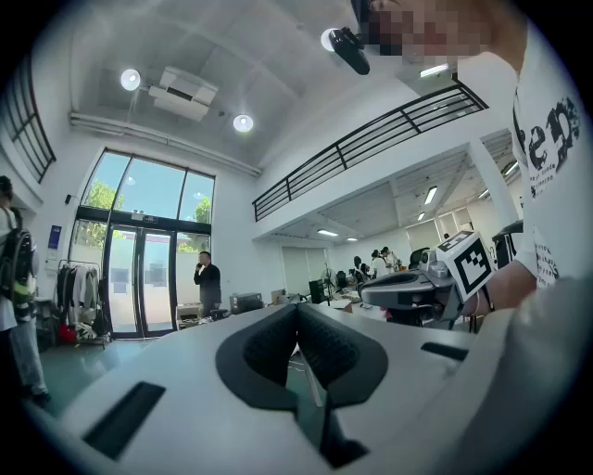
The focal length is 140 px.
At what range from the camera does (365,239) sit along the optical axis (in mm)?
8009

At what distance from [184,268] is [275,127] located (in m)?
5.735

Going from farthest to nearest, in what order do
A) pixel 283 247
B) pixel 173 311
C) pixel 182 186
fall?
pixel 283 247
pixel 182 186
pixel 173 311

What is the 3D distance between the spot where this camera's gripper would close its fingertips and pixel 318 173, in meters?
4.080

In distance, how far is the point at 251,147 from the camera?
529.7 centimetres

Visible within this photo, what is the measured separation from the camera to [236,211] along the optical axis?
4.862 meters

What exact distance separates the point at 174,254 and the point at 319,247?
708.0 centimetres

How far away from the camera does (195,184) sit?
416.8 centimetres

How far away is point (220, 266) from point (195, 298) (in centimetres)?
117.8

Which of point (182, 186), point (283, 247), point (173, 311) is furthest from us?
point (283, 247)

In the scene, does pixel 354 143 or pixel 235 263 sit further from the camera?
pixel 235 263

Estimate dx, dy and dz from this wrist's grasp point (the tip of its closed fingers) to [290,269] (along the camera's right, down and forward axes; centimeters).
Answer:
(-29.1, 146.8, 614.1)

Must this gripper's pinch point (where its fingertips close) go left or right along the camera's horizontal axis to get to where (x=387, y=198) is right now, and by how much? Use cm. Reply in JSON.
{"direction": "right", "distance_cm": 271.8}

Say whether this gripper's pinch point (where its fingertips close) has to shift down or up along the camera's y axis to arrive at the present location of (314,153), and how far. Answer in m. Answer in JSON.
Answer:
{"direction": "up", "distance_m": 2.521}

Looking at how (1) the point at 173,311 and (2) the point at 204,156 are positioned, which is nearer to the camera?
(1) the point at 173,311

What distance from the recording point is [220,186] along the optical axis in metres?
4.553

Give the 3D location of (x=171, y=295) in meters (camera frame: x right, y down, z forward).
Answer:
(-3.343, 1.595, 2.850)

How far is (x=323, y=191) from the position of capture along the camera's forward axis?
3421 mm

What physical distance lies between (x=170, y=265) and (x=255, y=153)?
533.8cm

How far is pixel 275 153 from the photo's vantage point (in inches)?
194.51

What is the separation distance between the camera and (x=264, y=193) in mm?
4927

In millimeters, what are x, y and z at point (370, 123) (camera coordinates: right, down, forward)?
(1817, -2781, 2682)

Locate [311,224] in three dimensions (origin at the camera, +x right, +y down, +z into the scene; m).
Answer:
(0.561, -0.414, 5.173)

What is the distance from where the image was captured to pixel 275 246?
19.275 feet

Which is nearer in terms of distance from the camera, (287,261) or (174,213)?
(174,213)

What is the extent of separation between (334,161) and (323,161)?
36.2cm

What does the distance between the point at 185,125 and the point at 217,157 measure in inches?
71.22
